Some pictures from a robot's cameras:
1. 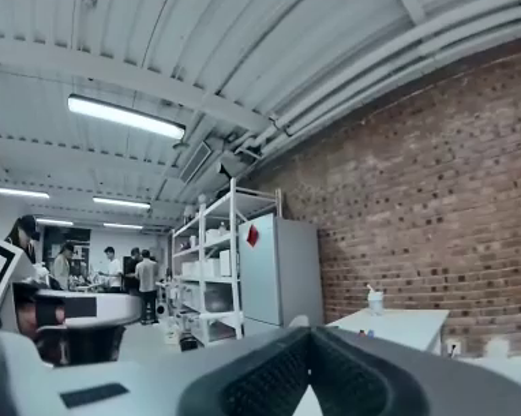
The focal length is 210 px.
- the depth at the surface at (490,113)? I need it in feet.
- Approx. 2.6 feet.
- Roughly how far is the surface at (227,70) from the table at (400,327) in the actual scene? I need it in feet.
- Approx. 7.9 feet.
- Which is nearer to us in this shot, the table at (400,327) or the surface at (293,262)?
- The table at (400,327).
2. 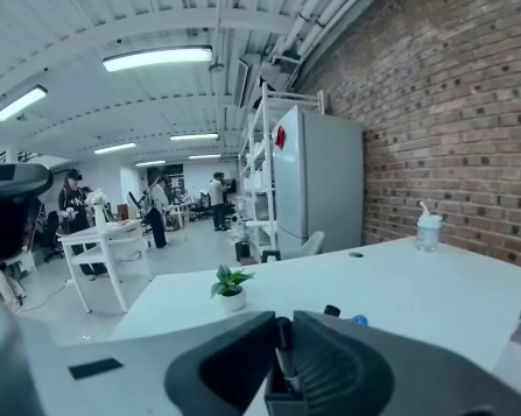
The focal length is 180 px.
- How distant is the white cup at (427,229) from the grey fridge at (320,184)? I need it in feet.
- Approx. 2.2 feet.
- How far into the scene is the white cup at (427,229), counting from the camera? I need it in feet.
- Approx. 1.7 feet.
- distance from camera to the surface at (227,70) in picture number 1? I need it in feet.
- Approx. 6.0 feet.
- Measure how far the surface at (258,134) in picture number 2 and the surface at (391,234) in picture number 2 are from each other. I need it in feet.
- Approx. 7.2 feet.
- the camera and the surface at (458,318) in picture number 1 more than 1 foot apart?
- Yes.
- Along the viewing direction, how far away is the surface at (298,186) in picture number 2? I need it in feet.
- Approx. 3.6 feet.
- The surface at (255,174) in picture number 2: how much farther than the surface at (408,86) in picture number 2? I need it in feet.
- Approx. 5.2 feet.
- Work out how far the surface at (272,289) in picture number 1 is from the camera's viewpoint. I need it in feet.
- Approx. 4.8 feet.
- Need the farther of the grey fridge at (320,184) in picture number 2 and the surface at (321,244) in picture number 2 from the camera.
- The grey fridge at (320,184) in picture number 2.
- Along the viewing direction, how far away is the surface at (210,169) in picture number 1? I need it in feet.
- Approx. 10.5 feet.
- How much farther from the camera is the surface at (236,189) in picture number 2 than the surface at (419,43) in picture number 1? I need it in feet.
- 11.9 feet.
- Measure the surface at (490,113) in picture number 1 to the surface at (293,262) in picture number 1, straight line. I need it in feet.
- Approx. 6.1 feet.
